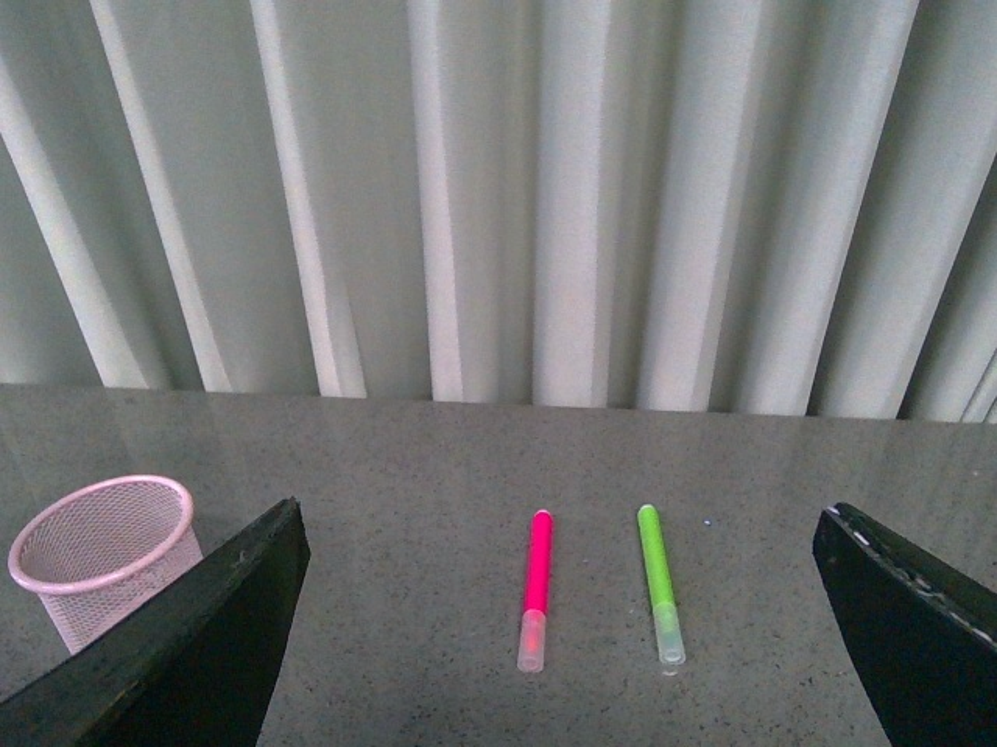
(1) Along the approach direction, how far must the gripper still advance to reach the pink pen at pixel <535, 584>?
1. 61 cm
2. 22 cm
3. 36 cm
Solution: 2
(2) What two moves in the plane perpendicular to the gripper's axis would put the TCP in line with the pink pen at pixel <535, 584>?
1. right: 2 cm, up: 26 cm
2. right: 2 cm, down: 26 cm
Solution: 2
